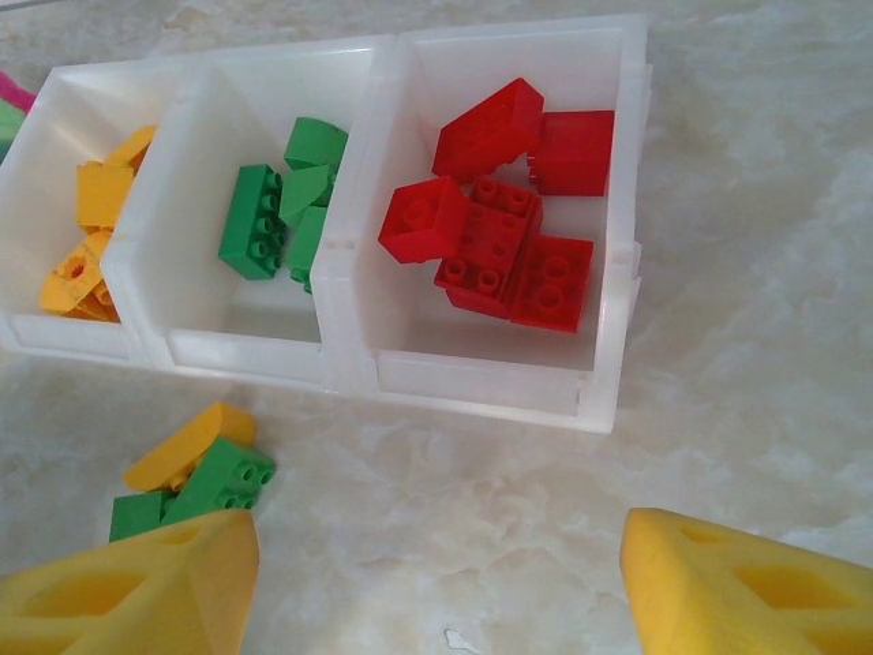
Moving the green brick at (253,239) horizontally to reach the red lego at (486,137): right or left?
right
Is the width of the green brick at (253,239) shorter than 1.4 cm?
no
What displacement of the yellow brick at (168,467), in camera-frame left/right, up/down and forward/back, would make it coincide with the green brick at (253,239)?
right 3.0 cm, up 12.2 cm, forward 3.8 cm
